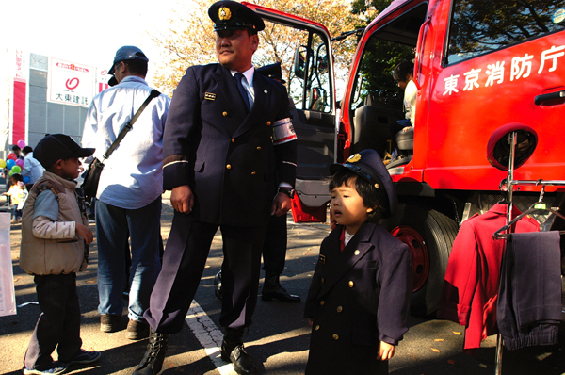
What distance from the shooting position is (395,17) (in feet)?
13.0

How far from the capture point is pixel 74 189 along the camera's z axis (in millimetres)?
2523

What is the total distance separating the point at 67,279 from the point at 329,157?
360 centimetres

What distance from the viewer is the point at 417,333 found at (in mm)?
3100

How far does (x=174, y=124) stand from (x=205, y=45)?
1813cm

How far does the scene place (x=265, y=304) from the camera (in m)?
3.69

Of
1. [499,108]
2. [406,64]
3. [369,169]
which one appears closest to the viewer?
[369,169]

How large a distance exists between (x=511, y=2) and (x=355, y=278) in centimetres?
220

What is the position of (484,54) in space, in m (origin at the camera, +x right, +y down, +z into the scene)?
(1.40, -0.92, 2.81)

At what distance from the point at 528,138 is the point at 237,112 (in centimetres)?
155

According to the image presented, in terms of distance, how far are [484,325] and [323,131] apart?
343cm

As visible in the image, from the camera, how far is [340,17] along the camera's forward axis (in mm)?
17531

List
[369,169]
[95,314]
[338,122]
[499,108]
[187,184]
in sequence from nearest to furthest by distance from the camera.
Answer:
[369,169], [187,184], [499,108], [95,314], [338,122]

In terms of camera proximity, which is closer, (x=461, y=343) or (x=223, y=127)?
(x=223, y=127)

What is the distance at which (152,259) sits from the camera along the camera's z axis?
2889 mm

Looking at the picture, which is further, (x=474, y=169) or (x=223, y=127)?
(x=474, y=169)

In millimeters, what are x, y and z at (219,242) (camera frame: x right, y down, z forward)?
(-1008, 886, 6520)

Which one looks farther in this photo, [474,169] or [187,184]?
[474,169]

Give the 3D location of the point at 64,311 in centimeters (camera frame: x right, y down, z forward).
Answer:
(-123, 70, 228)

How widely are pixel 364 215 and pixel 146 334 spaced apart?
1.94m

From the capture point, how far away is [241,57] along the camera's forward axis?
234 centimetres

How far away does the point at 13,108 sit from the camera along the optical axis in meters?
24.6

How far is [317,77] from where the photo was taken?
204 inches
